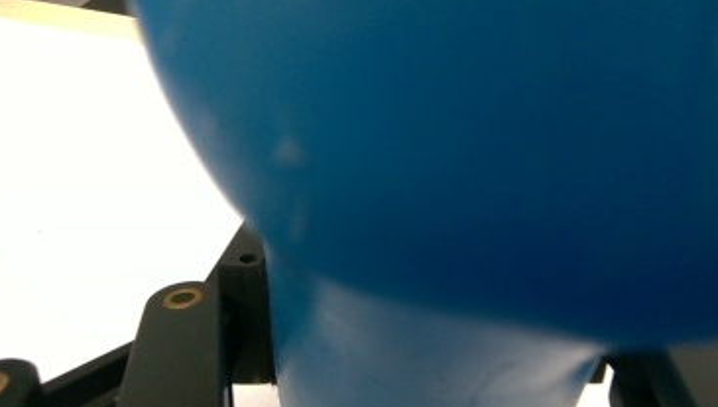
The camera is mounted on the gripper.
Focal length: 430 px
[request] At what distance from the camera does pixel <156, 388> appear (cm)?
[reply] It's 5.6 cm away.
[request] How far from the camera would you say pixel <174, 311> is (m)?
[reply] Maybe 0.074 m.
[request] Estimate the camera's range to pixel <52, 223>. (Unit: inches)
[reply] The camera is 8.3 in from pixel <52, 223>.
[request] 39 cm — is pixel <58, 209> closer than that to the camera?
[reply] Yep.
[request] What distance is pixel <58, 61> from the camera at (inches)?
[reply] I'd estimate 13.4 in.
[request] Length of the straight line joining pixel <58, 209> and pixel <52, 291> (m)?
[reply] Approximately 0.056 m.
